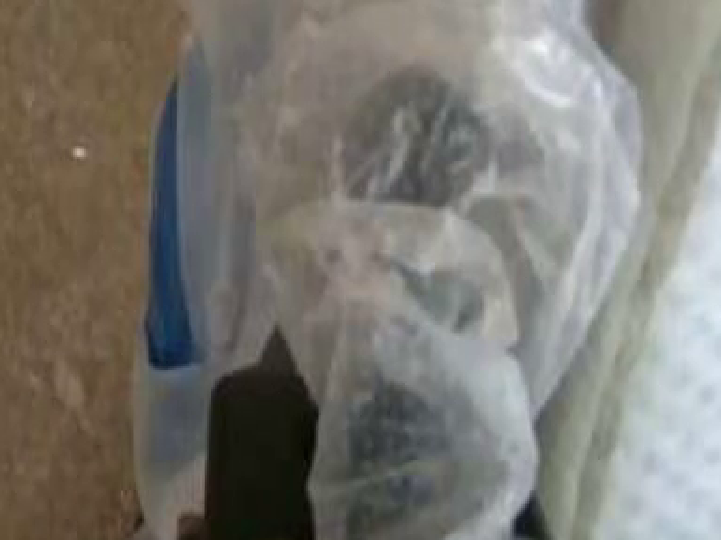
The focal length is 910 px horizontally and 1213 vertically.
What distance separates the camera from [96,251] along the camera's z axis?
36.7cm

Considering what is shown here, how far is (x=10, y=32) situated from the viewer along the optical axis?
380mm

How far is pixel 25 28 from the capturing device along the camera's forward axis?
38.2 cm

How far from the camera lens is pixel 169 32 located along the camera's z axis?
400 millimetres

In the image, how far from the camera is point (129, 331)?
0.363 meters

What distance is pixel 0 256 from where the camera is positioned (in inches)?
13.99

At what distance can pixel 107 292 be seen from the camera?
0.364 meters
